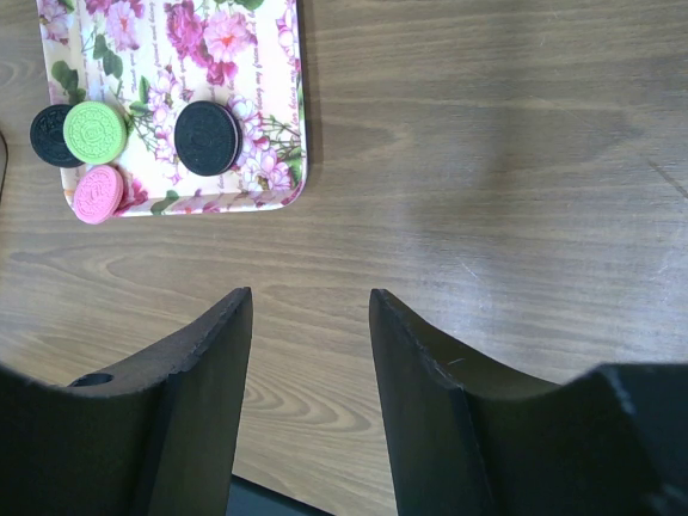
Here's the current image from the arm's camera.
If a grasp were aimed at the exact centre of this view, on which side of the black round cookie located at (208, 145) would the gripper close, left or right?
right

If the image is given a quarter turn counterclockwise, would the black round cookie located at (208, 145) end up below or above the green round cookie located at (94, 128)?
above

Poking the floral tray located at (155, 26) so it moves away from the image's vertical centre line: left or right side?
right

After mirroring the image left-to-right, is the green round cookie located at (94, 128) on the left or right side?
right

